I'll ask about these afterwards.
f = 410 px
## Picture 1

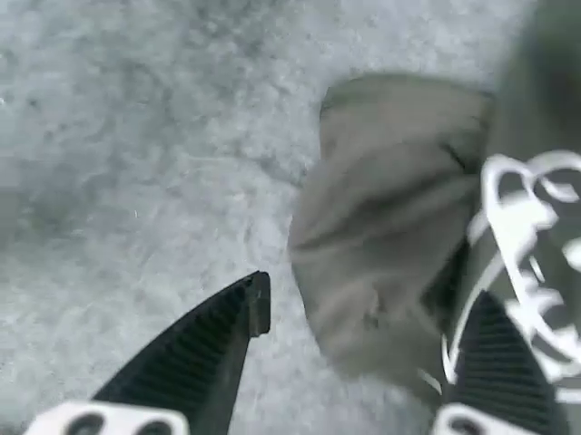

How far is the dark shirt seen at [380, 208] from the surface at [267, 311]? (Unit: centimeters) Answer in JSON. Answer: {"estimate_cm": 10.8}
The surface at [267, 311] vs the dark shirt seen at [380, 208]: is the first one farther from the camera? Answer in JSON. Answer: {"estimate": false}
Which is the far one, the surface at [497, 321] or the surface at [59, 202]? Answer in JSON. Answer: {"estimate": "surface at [59, 202]"}
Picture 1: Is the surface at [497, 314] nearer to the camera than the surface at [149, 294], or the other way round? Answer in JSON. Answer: {"estimate": "surface at [497, 314]"}
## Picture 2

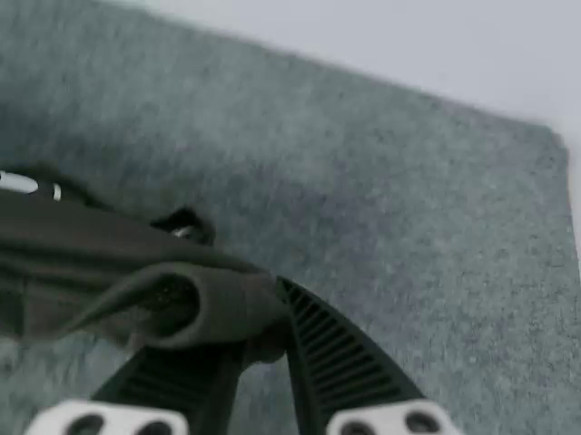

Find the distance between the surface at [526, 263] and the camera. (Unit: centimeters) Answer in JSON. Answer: {"estimate_cm": 43.2}
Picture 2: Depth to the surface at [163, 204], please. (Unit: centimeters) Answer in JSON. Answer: {"estimate_cm": 32.8}
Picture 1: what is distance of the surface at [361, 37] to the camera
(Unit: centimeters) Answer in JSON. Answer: {"estimate_cm": 18.7}
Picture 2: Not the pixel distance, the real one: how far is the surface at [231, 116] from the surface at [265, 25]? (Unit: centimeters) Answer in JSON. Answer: {"estimate_cm": 9.9}
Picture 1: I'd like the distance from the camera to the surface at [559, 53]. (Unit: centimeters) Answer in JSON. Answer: {"estimate_cm": 19.2}
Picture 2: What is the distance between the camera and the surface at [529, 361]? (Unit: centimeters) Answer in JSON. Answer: {"estimate_cm": 40.2}
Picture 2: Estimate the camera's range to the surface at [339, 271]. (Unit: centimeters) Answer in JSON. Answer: {"estimate_cm": 36.1}
